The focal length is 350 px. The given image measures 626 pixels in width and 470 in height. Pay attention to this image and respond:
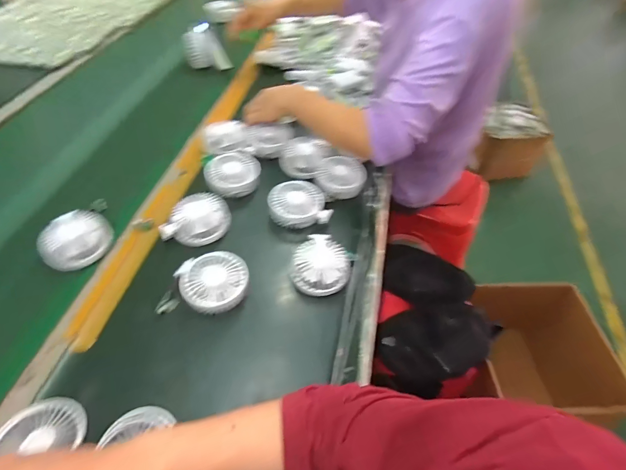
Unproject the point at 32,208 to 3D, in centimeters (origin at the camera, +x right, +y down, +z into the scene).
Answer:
(-50.9, -4.7, 63.8)

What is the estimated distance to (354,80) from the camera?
877 mm

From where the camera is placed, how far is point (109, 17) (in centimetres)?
107.6

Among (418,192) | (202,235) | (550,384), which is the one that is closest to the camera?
(202,235)

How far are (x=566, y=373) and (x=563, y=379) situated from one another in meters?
0.026

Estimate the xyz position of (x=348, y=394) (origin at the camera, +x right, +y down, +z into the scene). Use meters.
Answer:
(0.037, 0.166, 0.367)

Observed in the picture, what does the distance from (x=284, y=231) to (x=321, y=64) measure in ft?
1.751

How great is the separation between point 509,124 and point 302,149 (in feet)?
4.763

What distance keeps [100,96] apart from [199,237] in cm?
64.1

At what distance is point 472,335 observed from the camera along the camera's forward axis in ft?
2.439

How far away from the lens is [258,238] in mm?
604

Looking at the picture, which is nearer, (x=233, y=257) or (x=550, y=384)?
(x=233, y=257)

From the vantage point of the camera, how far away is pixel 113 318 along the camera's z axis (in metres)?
0.495

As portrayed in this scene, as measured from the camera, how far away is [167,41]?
39.12 inches

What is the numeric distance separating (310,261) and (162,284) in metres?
0.230

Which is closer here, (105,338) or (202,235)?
(105,338)

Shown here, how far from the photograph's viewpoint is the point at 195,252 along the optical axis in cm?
58.0

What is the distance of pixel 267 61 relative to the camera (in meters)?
0.936

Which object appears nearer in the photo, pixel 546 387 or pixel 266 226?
pixel 266 226

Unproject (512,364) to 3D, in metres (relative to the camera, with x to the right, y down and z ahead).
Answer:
(0.707, 0.458, 1.247)

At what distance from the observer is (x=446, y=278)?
801mm

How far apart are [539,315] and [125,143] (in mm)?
1273

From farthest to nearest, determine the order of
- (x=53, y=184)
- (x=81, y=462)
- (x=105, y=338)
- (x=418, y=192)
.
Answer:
(x=418, y=192) → (x=53, y=184) → (x=105, y=338) → (x=81, y=462)
